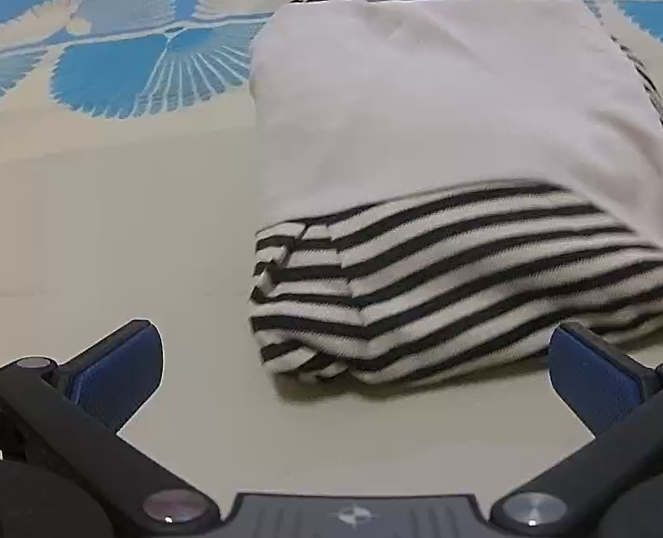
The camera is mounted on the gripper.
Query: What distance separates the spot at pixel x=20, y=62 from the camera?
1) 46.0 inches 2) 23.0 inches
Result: 2
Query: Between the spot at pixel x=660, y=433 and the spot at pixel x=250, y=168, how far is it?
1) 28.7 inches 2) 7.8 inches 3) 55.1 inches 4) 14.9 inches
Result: 4
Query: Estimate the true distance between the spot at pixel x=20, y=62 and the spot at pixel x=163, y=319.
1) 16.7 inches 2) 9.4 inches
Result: 1
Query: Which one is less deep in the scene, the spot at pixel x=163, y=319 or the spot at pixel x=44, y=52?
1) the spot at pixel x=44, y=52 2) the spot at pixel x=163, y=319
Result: 2
